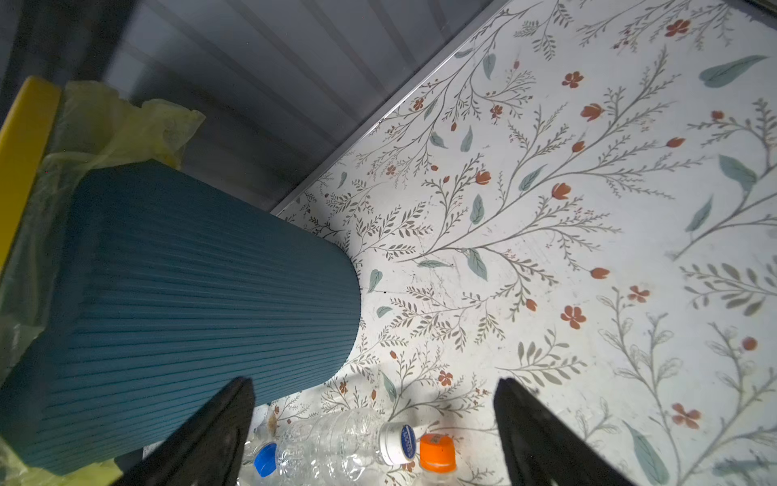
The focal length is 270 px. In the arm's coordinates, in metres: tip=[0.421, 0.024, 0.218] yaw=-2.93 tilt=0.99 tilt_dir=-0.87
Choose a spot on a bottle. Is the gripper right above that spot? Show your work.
Bottle: pixel (438, 451)
Spot straight below the gripper: (501, 362)
Offset right in the picture ≈ -0.051 m
Offset up in the picture ≈ -0.063 m
Picture right, in the arm's axes = (cos(yaw), sin(yaw)) = (cos(-2.93), sin(-2.93)) = (-0.978, -0.210)
Picture up, in the arm's axes = (-sin(yaw), cos(yaw)) = (0.210, -0.978)
Move = offset right × picture right + offset up × picture up = -0.051 × (-0.978, -0.210) + (-0.063) × (0.210, -0.978) = (0.037, 0.072) m
Goal = tip + move = (0.421, 0.024) + (0.037, 0.072) = (0.458, 0.096) m
Distance to move = √(0.037² + 0.072²) = 0.081 m
Lined up (within 0.02 m)? 0.081 ≥ 0.02, so no
